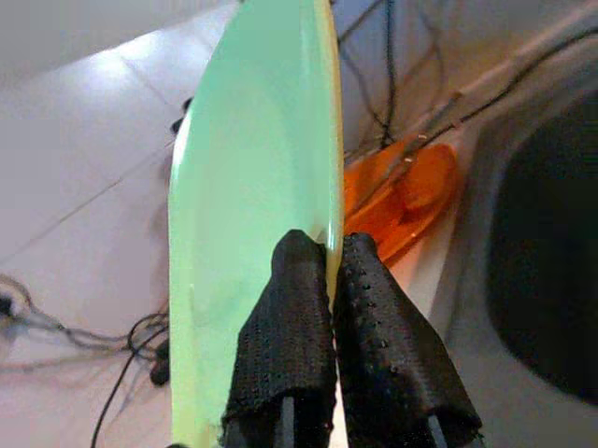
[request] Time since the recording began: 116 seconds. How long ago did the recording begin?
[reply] 116 seconds
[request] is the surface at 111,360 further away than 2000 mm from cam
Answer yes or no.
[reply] no
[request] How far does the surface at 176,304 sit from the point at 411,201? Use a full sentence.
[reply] Between the point at 411,201 and the surface at 176,304, the distance is 285 mm.
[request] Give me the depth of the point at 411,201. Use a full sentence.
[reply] The depth at the point at 411,201 is 416 mm.
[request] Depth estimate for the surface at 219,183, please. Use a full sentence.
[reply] The distance from the camera to the surface at 219,183 is 197 mm.
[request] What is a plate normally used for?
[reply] A plate is normally used for serving and eating food.
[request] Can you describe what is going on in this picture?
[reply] Two black gripper fingers are closed on the rim of a pale green plate, which is held up on edge. Behind it are a bright orange object, loose dark cables and a shiny pale floor. A grey object with a large dark area fills the right side.
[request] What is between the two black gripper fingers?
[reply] The plate's rim
